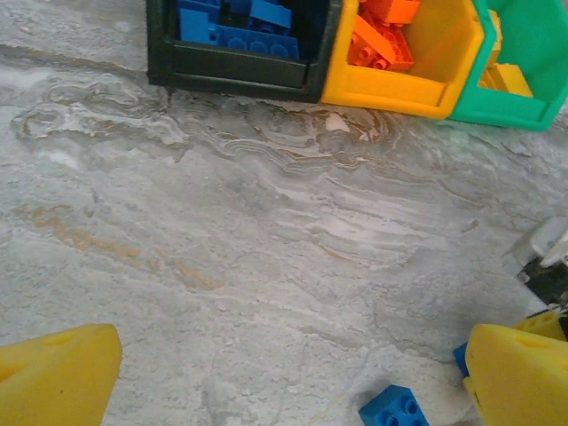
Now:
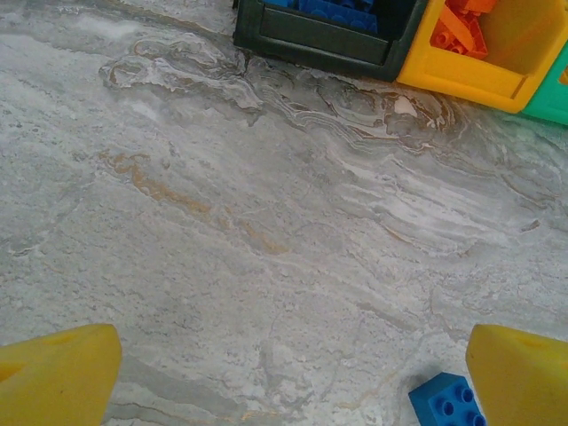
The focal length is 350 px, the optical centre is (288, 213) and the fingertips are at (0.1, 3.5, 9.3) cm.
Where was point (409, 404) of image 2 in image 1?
[359, 421]
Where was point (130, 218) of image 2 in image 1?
[55, 273]
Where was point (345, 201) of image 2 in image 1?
[281, 226]
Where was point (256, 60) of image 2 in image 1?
[179, 94]
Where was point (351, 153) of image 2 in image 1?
[283, 176]
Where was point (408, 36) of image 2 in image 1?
[323, 59]
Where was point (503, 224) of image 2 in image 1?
[443, 228]
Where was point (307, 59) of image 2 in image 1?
[229, 89]
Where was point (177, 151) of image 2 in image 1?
[100, 197]
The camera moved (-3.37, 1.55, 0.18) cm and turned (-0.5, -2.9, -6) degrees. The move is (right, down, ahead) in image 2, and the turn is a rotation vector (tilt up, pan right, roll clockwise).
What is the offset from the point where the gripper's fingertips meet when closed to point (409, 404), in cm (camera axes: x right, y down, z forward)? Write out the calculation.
Match in image 1: (359, 421)
Lens distortion: small
Without the rotation = (359, 421) rotated by (0.5, 2.9, 6) degrees = (355, 426)
Shift in x = 355 − 409 = -54 px
Pixels from centre = 355 − 288 = 67 px
Depth = (focal length × move right − pixels from centre × move ahead) ÷ shift = (350 × (-3.37) − 67 × 0.18) ÷ (-54) = (-1179.5 − 12.06) ÷ (-54) = -1191.56 ÷ (-54) = 22.1 cm
Right of the camera ≈ 7.7 cm
Down from the camera ≈ 12.3 cm
From the fingertips = (right, down, depth) − fingertips = (7.7, 12.3, 22.1) − (0.1, 3.5, 9.3) = (7.6, 8.8, 12.8) cm
Would closing now pinch that exact spot? no
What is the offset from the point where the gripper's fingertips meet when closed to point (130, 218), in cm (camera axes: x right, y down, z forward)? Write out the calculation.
Match in image 1: (55, 273)
Lens distortion: small
Without the rotation = (55, 273) rotated by (0.5, 2.9, 6) degrees = (75, 245)
Shift in x = 75 − 130 = -55 px
Pixels from centre = 75 − 288 = -213 px
Depth = (focal length × move right − pixels from centre × move ahead) ÷ shift = (350 × (-3.37) − (-213) × 0.18) ÷ (-55) = (-1179.5 − (-38.34)) ÷ (-55) = -1141.16 ÷ (-55) = 20.7 cm
Right of the camera = (x − centre x) × depth ÷ focal length = (130 − 288) × 20.7 ÷ 350 = -9.3 cm
Down from the camera = (y − centre y) × depth ÷ focal length = (218 − 213) × 20.7 ÷ 350 = 0.3 cm
From the fingertips = (right, down, depth) − fingertips = (-9.3, 0.3, 20.7) − (0.1, 3.5, 9.3) = (-9.4, -3.2, 11.4) cm
Would closing now pinch that exact spot? no
